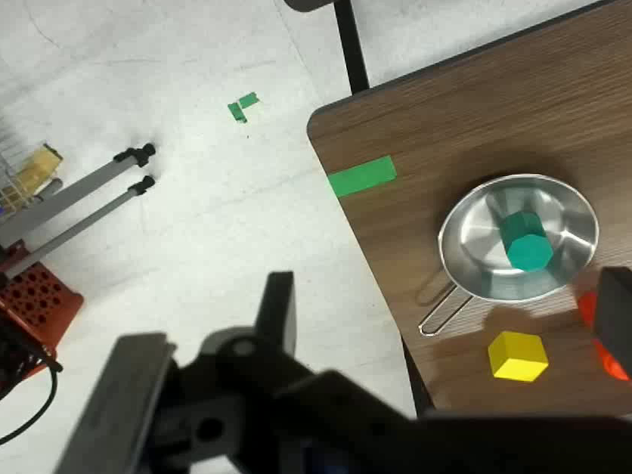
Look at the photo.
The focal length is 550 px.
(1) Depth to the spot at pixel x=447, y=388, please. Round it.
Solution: 63 cm
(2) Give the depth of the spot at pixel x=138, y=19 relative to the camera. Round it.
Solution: 114 cm
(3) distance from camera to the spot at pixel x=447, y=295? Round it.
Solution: 56 cm
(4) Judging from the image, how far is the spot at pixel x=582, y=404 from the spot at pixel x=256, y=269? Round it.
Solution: 97 cm
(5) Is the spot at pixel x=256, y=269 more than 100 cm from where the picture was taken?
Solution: yes
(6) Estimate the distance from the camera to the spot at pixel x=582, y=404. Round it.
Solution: 62 cm
